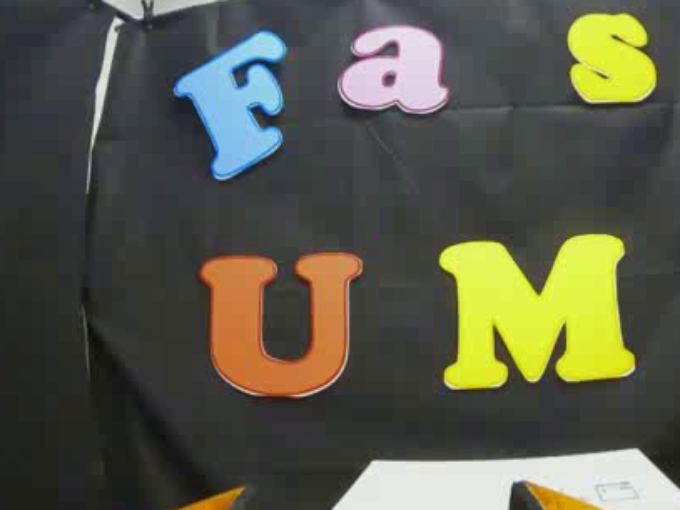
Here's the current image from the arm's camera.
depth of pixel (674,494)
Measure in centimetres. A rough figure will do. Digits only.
46
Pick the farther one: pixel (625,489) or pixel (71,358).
pixel (71,358)
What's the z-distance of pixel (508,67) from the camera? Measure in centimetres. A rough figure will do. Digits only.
100
